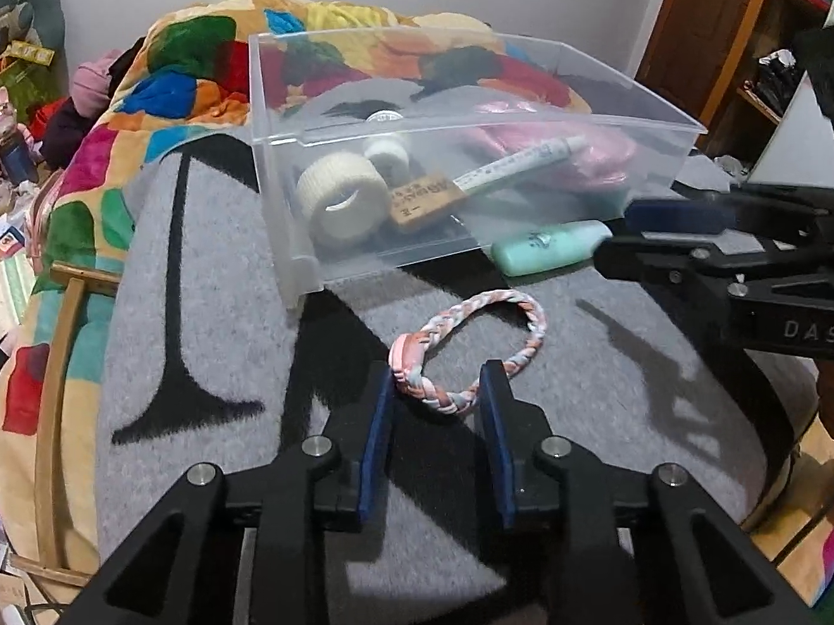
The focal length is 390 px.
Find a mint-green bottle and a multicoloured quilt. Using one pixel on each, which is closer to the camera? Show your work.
Mint-green bottle: pixel (550, 245), depth: about 17.6 cm
Multicoloured quilt: pixel (198, 49), depth: about 46.2 cm
Comparison: 17.6 < 46.2
Answer: mint-green bottle
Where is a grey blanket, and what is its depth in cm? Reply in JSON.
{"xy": [198, 259], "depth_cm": 16.1}
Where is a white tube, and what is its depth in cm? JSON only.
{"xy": [519, 159], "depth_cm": 15.2}
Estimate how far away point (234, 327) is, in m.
0.141
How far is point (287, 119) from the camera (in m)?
0.240
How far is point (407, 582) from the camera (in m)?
0.088
